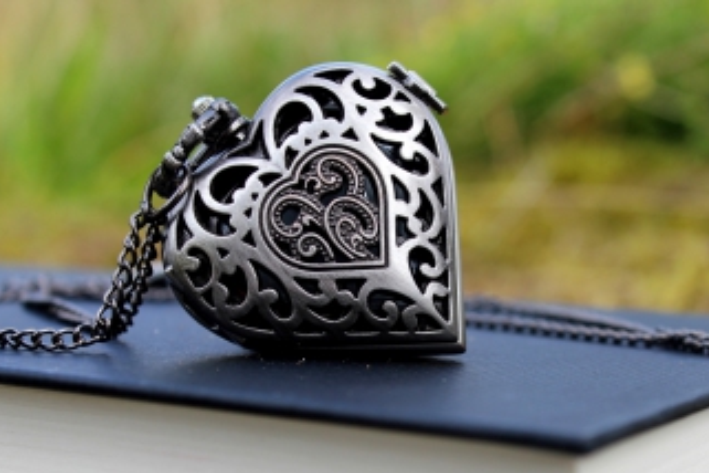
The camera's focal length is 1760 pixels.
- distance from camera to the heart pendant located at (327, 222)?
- approximately 21.4 cm
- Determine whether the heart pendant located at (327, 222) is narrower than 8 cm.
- yes
